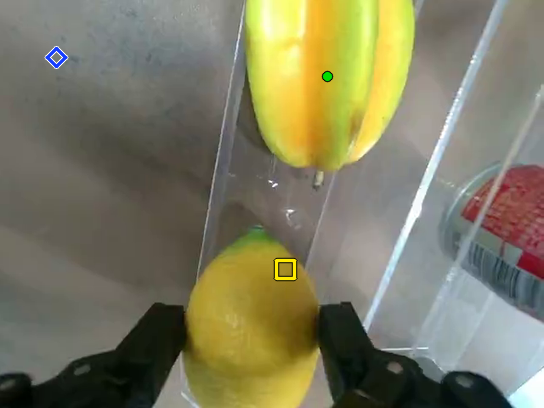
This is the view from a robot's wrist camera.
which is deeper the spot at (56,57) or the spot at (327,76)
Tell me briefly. The farther one is the spot at (56,57).
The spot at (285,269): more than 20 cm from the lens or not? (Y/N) N
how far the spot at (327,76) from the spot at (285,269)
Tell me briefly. Around 7.7 cm.
